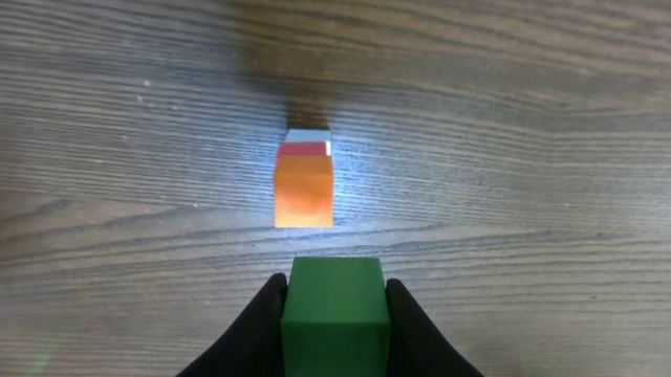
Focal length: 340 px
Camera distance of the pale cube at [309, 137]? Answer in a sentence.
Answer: The distance between the lens and the pale cube at [309, 137] is 0.198 m.
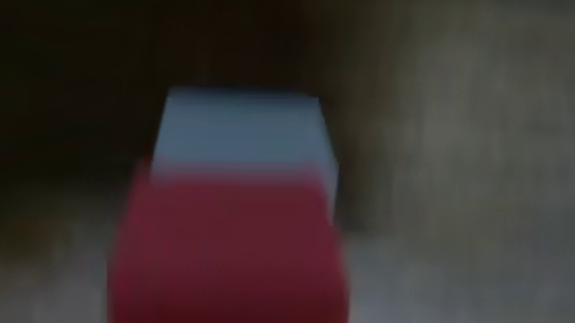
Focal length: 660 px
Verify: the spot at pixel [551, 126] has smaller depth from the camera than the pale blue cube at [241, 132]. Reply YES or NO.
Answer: NO
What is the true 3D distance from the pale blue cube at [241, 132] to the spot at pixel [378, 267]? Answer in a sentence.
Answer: The Euclidean distance from the pale blue cube at [241, 132] to the spot at pixel [378, 267] measures 0.050 m.
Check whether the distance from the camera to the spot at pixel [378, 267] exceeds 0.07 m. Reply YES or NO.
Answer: YES
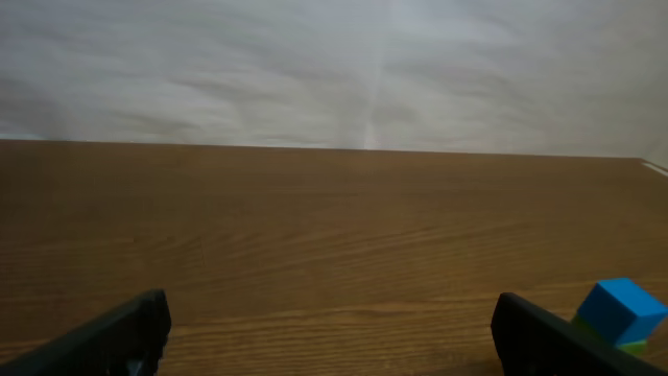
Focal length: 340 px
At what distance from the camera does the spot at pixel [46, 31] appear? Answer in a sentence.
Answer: Seen from the camera, the spot at pixel [46, 31] lies at a depth of 0.477 m.
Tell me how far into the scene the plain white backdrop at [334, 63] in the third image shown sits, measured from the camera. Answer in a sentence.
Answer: The plain white backdrop at [334, 63] in the third image shown has a depth from the camera of 0.589 m.
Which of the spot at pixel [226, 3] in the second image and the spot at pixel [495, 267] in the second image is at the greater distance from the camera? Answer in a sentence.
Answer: Measured from the camera, the farther of the spot at pixel [226, 3] in the second image and the spot at pixel [495, 267] in the second image is the spot at pixel [495, 267] in the second image.
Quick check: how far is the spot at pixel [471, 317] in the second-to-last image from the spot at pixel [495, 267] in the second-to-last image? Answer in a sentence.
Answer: The actual distance between the spot at pixel [471, 317] in the second-to-last image and the spot at pixel [495, 267] in the second-to-last image is close to 0.013 m.
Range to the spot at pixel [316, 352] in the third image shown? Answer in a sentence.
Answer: The spot at pixel [316, 352] in the third image shown has a depth from the camera of 0.281 m.
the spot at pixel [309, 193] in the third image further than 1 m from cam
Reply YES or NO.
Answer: NO
